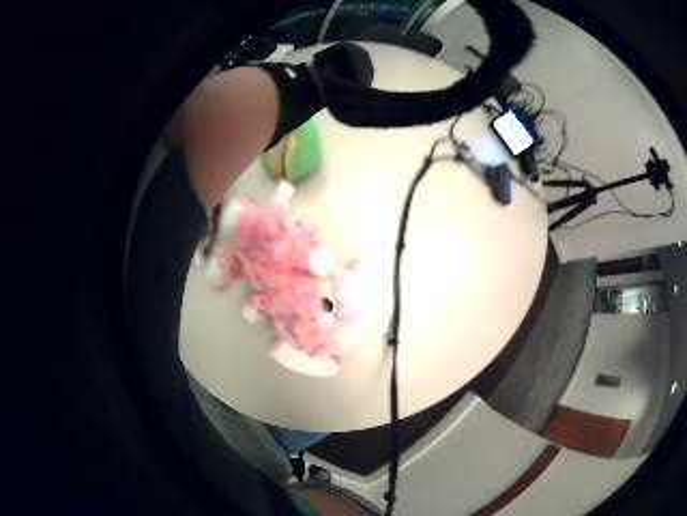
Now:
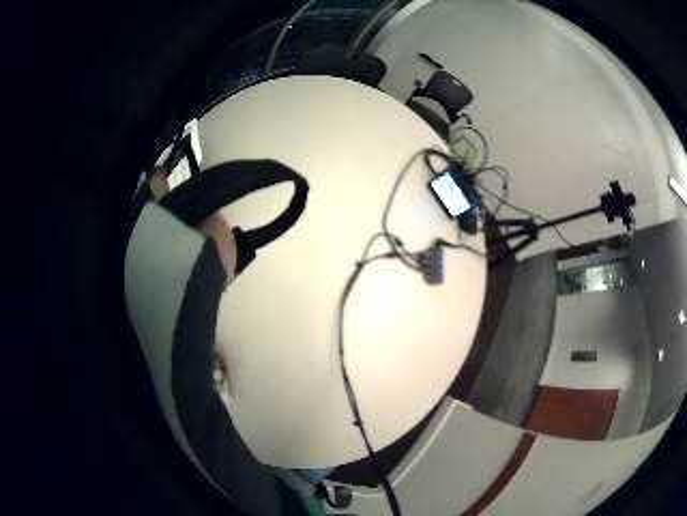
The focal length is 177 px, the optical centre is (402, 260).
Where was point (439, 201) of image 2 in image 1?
[501, 140]
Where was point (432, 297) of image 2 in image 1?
[499, 214]
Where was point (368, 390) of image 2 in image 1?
[413, 302]
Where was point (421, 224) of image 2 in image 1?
[485, 153]
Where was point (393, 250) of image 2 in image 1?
[460, 155]
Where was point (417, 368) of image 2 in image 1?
[481, 294]
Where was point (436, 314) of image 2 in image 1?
[504, 235]
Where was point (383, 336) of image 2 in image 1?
[446, 229]
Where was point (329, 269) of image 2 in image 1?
[394, 146]
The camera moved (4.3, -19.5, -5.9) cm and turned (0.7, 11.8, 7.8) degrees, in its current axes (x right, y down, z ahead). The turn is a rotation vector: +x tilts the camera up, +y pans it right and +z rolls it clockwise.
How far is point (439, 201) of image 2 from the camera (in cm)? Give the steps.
In image 1: (501, 140)
Lens distortion: too large to triangulate
Depth by eye ≈ 47.2 cm
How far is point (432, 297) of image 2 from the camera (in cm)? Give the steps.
In image 1: (499, 214)
Lens distortion: too large to triangulate
Depth by eye ≈ 40.2 cm
